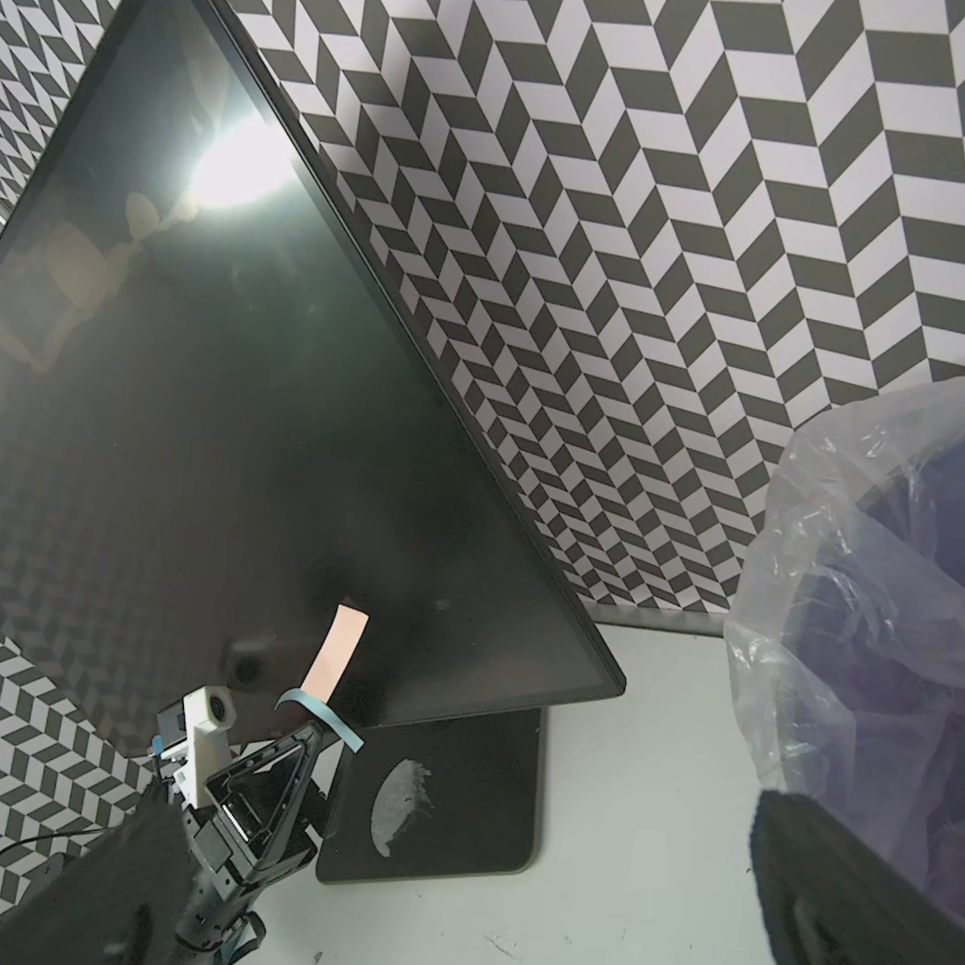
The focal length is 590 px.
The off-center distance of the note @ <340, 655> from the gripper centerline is 5.3 centimeters to the left.
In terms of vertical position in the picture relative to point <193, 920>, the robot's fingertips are further up.
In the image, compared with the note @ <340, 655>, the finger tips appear lower.
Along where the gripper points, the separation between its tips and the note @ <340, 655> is 22.3 centimeters.
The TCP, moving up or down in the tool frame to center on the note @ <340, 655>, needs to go 16.8 centimeters down.
